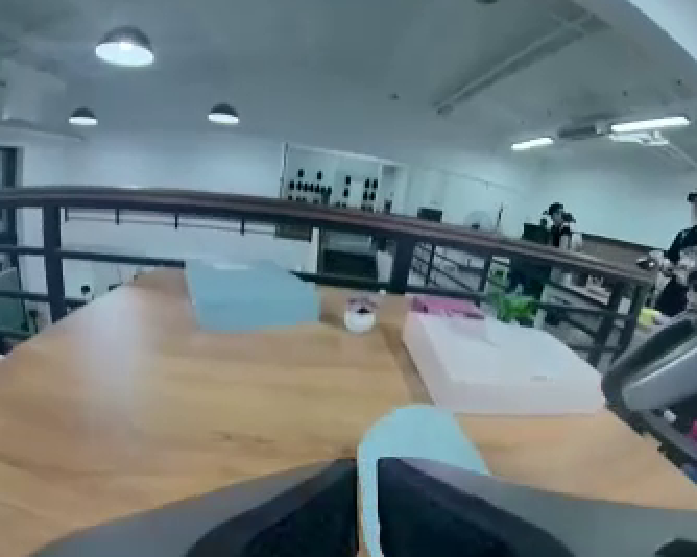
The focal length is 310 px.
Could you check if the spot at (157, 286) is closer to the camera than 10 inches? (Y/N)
N
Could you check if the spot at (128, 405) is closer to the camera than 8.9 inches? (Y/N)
N
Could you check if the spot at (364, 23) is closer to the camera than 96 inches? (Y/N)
N
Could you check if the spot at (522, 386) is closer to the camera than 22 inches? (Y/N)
Y
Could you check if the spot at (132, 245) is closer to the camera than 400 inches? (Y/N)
Y
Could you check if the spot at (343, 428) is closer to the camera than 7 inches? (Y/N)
N
